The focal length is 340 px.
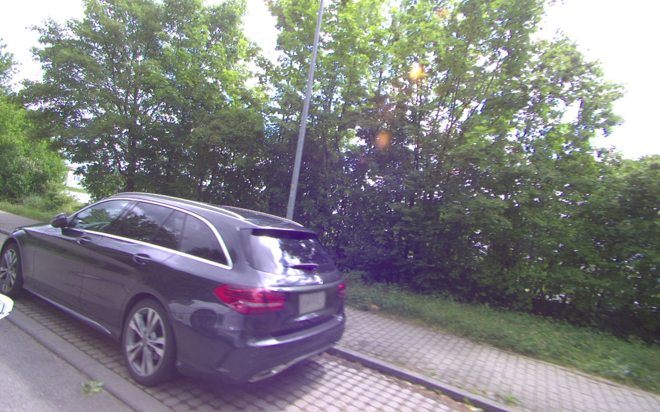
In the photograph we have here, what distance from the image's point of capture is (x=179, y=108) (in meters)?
9.41

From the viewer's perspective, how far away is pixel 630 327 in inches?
260

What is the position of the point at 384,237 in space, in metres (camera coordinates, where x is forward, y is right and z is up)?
(7.96, 1.25, -0.51)

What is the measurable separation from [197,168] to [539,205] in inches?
354

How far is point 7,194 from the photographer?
15103 millimetres

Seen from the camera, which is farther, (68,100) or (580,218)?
(68,100)

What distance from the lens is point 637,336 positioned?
6329mm

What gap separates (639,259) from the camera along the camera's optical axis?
6.12 meters

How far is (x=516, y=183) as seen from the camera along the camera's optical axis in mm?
7084

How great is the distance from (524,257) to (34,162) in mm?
19945

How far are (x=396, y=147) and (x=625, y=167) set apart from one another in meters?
4.88

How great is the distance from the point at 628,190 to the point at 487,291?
3.14 metres

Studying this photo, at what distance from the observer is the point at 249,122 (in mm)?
8324

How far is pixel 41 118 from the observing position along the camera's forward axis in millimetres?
10999

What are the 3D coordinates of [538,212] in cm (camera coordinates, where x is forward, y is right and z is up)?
(644, 392, 5)

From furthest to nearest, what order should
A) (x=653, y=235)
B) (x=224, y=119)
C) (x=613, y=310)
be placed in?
(x=224, y=119) → (x=613, y=310) → (x=653, y=235)

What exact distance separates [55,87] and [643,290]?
49.2 ft

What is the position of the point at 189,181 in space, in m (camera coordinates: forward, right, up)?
(10.93, -4.59, 1.04)

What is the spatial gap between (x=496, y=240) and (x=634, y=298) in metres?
2.80

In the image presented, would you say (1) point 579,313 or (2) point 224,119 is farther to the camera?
(2) point 224,119

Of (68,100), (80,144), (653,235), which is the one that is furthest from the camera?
(68,100)

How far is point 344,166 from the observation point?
810 cm

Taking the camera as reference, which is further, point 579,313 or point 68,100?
point 68,100
